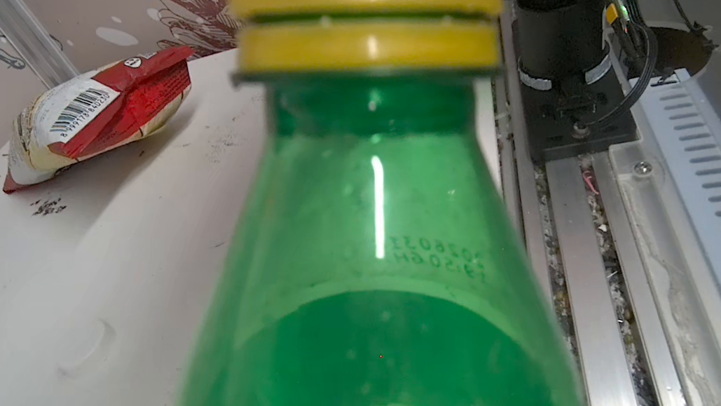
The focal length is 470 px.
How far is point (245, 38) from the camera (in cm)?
5.2
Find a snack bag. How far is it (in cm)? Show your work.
Position in the image: (120, 102)
Edges: (78, 76), (110, 149)
Apparent size = sqrt((110 - 78)**2 + (149 - 76)**2) = 80 px
True size ~ 7.4 cm
Depth = focal length * true size / apparent size = 470 * 7.4 / 80 = 43.5 cm
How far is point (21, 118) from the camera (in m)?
0.454
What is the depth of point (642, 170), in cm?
30.8
